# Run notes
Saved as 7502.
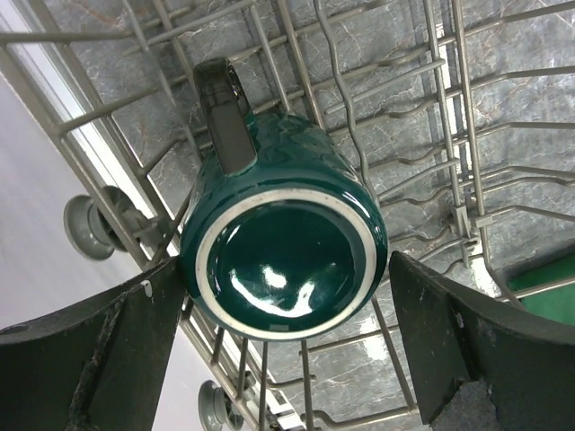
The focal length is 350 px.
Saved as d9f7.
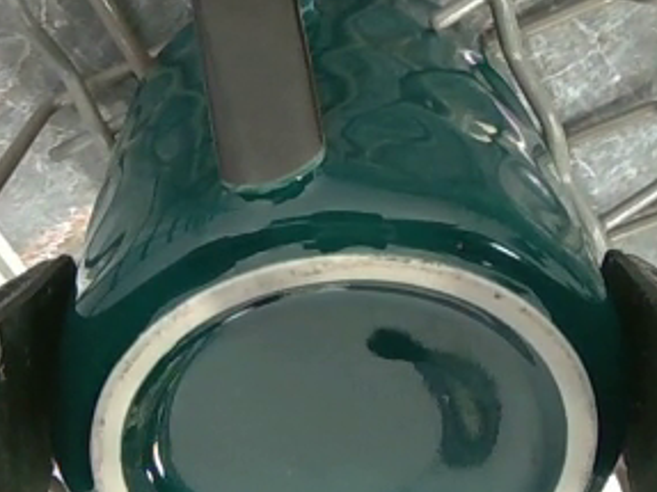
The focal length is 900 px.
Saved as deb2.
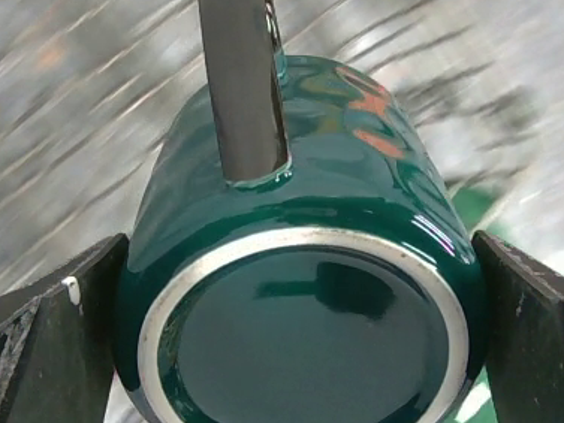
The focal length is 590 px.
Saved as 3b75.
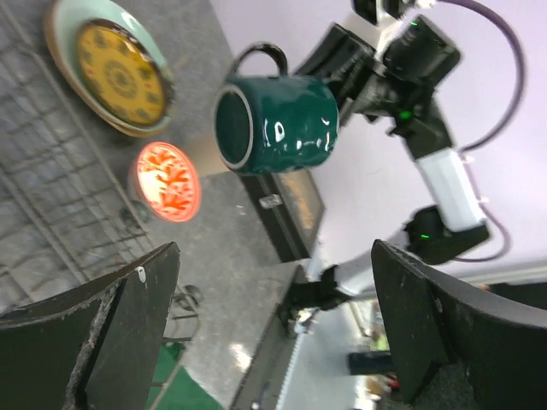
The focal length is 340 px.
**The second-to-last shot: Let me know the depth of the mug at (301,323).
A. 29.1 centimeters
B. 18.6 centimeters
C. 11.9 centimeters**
C

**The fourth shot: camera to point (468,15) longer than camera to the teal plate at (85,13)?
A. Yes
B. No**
A

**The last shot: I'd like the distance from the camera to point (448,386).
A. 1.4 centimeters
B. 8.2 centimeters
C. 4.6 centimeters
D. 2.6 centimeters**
B

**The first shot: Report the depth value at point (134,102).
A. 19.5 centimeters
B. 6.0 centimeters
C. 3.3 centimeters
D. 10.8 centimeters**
A

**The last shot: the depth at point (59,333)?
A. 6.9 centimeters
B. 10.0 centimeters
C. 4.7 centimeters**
A

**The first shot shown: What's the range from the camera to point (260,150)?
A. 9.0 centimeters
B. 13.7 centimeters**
B

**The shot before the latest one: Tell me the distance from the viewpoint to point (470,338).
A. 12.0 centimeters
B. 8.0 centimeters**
A

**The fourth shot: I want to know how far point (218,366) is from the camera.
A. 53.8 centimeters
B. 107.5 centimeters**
A

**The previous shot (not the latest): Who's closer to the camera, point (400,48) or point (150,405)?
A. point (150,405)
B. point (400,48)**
A

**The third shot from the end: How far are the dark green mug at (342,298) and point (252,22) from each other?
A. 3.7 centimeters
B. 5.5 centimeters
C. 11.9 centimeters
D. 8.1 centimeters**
A

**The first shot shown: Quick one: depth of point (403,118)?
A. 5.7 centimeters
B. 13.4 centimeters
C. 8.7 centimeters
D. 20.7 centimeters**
D

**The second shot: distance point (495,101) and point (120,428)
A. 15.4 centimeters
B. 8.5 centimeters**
B

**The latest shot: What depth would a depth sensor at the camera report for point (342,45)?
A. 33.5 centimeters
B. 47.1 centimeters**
A

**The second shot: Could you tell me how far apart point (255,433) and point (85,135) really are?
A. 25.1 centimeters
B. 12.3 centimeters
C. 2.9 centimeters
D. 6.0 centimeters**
B

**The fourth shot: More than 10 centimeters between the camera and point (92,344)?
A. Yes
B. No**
B

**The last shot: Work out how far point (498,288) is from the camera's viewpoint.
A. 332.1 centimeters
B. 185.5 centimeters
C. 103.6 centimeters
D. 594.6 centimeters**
C

